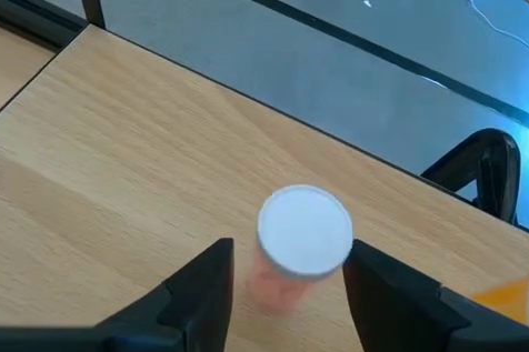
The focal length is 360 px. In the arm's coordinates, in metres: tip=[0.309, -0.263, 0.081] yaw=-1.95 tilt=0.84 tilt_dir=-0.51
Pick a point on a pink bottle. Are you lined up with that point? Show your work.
Pink bottle: pixel (296, 247)
Going straight down, the gripper lands at: (289, 260)
Offset right in the picture: about -0.002 m
Offset up in the picture: about -0.002 m
Picture right, in the arm's axes = (cos(yaw), sin(yaw)) = (cos(-1.95), sin(-1.95)) = (-0.370, -0.929)
Picture up, in the arm's axes = (-sin(yaw), cos(yaw)) = (0.929, -0.370)
Move = offset right * picture right + offset up * picture up = -0.002 * (-0.370, -0.929) + (-0.002) * (0.929, -0.370) = (-0.001, 0.003) m
Target = tip + move = (0.309, -0.263) + (-0.001, 0.003) = (0.308, -0.260) m
Distance to move = sqrt((-0.001)^2 + 0.003^2) = 0.003 m
Lined up (within 0.02 m)? 0.003 < 0.02, so yes
